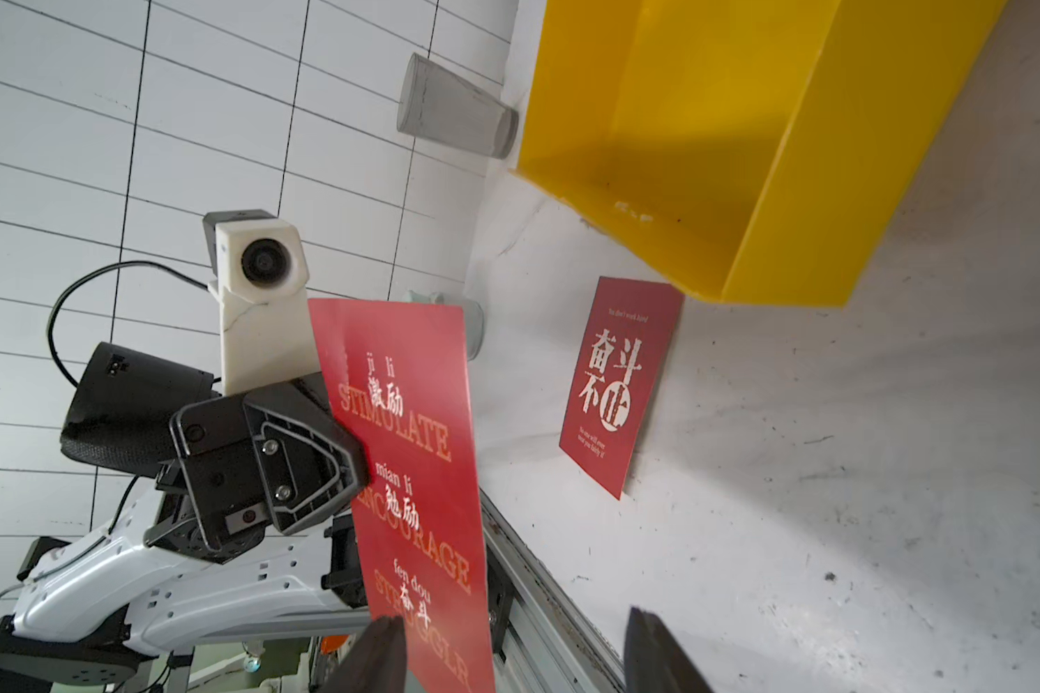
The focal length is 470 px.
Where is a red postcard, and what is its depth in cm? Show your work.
Location: (633, 316)
Opposite edges: (589, 474), (643, 281)
Span in pixels = √((643 - 589)² + (474 - 281)²) = 200 px
Actual span ≈ 14.2 cm
Depth = focal length × actual span / span in pixels = 470 × 14.2 / 200 = 33.4 cm
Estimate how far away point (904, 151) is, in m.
0.139
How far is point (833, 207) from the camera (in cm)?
14.2
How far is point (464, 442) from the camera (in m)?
0.124
